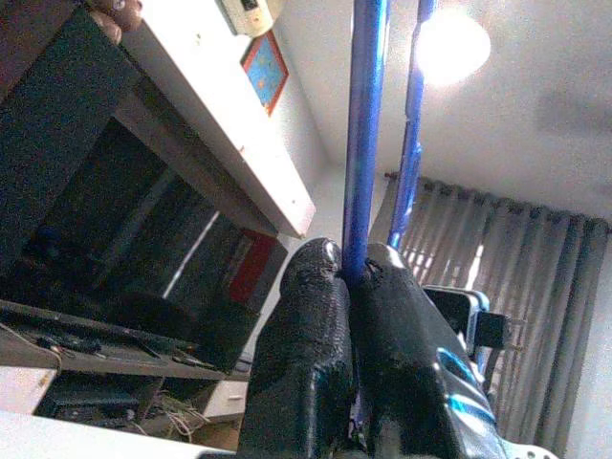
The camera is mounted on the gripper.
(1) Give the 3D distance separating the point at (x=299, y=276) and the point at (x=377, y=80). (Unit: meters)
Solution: 0.040
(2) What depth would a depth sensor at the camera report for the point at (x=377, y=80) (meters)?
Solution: 0.070
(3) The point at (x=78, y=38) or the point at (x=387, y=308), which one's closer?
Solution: point at (x=387, y=308)
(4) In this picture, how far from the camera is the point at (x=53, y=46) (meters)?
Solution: 0.882
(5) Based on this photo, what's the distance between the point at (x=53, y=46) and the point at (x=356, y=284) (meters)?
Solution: 1.090
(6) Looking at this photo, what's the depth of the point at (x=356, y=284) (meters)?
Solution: 0.083
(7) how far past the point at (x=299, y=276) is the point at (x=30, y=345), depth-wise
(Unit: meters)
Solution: 0.930
